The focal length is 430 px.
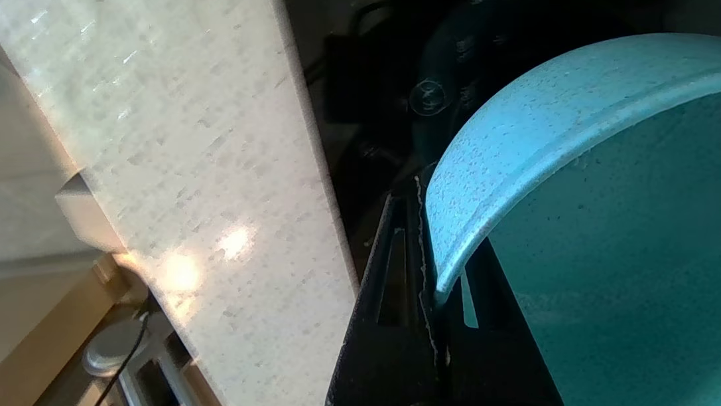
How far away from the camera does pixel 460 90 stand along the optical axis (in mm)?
178

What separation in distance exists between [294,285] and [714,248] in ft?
0.624

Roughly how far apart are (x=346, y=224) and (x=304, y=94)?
0.211 ft

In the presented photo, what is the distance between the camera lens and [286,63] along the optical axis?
0.175 meters

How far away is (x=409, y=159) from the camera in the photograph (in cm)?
19.4

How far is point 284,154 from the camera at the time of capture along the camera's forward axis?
0.640 ft

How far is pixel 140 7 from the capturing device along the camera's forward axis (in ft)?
0.548

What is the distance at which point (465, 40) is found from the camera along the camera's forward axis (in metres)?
0.169

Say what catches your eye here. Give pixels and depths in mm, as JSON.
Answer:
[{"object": "teal bowl", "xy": [618, 237], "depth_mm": 176}]

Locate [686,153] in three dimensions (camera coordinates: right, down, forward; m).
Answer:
(0.120, -0.018, 0.151)

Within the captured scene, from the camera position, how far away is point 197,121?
0.190 metres

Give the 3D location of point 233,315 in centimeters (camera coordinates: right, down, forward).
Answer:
(-7.0, 6.3, 24.2)

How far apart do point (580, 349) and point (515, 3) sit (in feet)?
0.475

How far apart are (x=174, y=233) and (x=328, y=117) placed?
9.7 cm

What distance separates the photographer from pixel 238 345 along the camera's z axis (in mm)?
252

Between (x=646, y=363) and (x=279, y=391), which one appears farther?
(x=279, y=391)

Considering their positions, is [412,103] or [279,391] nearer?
[412,103]
